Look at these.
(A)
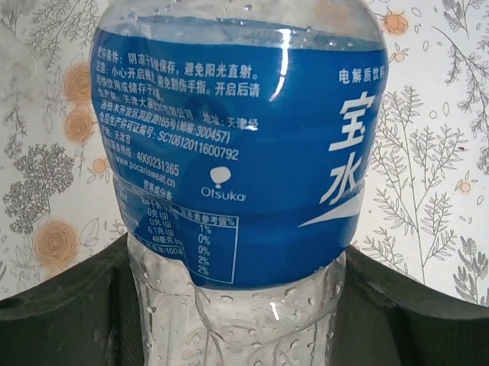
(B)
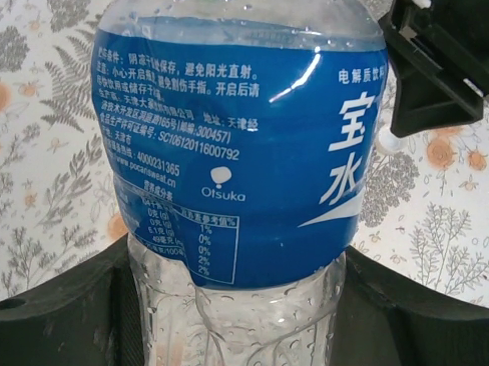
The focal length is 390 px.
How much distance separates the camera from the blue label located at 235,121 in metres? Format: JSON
{"result_m": 0.061}

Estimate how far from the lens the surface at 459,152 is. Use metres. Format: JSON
{"result_m": 0.414}

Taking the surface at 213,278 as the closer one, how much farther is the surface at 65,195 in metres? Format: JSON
{"result_m": 0.309}

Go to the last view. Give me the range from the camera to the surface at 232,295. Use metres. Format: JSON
{"result_m": 0.080}

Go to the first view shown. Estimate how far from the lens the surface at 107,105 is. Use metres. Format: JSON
{"result_m": 0.073}

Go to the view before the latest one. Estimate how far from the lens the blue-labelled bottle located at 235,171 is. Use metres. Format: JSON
{"result_m": 0.064}

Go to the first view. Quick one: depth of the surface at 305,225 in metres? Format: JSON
{"result_m": 0.072}

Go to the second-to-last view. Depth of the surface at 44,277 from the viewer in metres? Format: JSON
{"result_m": 0.332}

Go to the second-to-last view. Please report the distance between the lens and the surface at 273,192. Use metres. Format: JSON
{"result_m": 0.066}

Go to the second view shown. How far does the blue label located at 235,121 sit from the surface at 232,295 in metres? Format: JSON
{"result_m": 0.037}

